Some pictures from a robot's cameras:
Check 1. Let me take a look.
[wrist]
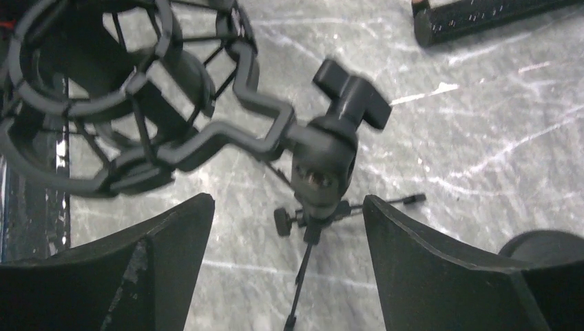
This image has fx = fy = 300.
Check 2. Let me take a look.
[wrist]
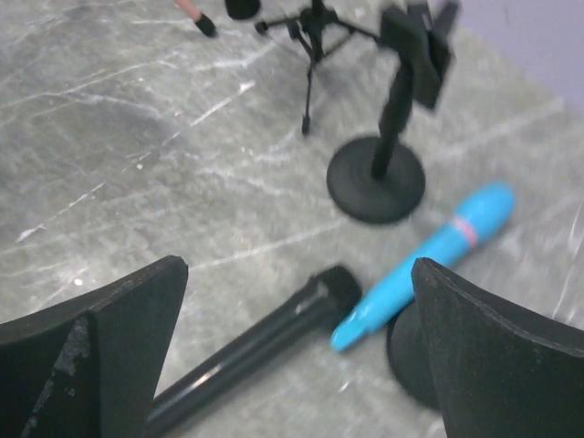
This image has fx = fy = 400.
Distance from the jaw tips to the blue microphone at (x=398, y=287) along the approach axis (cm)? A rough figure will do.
The blue microphone at (x=398, y=287): 11 cm.

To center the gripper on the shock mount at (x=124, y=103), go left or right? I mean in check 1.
My answer: left.

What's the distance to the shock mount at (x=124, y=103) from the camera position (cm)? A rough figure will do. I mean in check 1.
9 cm, roughly.

